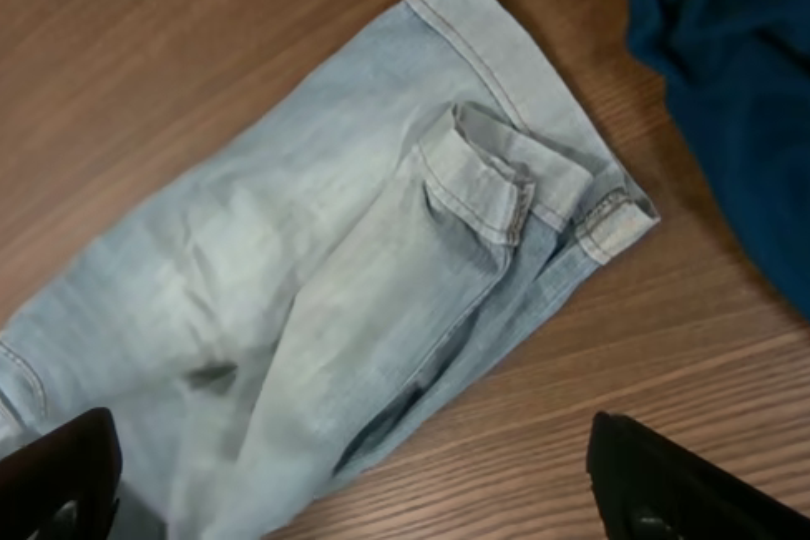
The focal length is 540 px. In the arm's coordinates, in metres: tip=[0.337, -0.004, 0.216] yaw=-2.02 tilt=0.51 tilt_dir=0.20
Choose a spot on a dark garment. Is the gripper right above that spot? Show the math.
Dark garment: at (766, 24)
Going straight down, the gripper lands at: (489, 294)
Gap right in the image ≈ 0.114 m
Gap up in the image ≈ 0.119 m
Image right, in the arm's axes = (cos(yaw), sin(yaw)) = (cos(-2.02), sin(-2.02)) = (-0.434, -0.901)
Image up, in the arm's axes = (-sin(yaw), cos(yaw)) = (0.901, -0.434)
Move = gap right × image right + gap up × image up = 0.114 × (-0.434, -0.901) + 0.119 × (0.901, -0.434) = (0.058, -0.154) m
Target = tip + move = (0.337, -0.004) + (0.058, -0.154) = (0.395, -0.158) m
Length of the move = √(0.058² + (-0.154)²) = 0.165 m
Lined up (within 0.02 m)? 0.165 ≥ 0.02, so no
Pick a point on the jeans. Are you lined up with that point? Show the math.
Jeans: at (297, 299)
Going straight down, the gripper lands at: (489, 294)
Gap right in the image ≈ -0.113 m
Gap up in the image ≈ -0.009 m
Image right, in the arm's axes = (cos(yaw), sin(yaw)) = (cos(-2.02), sin(-2.02)) = (-0.434, -0.901)
Image up, in the arm's axes = (-sin(yaw), cos(yaw)) = (0.901, -0.434)
Move = gap right × image right + gap up × image up = -0.113 × (-0.434, -0.901) + (-0.009) × (0.901, -0.434) = (0.041, 0.106) m
Target = tip + move = (0.337, -0.004) + (0.041, 0.106) = (0.378, 0.102) m
Length of the move = √(0.041² + 0.106²) = 0.114 m
Lined up (within 0.02 m)? 0.114 ≥ 0.02, so no
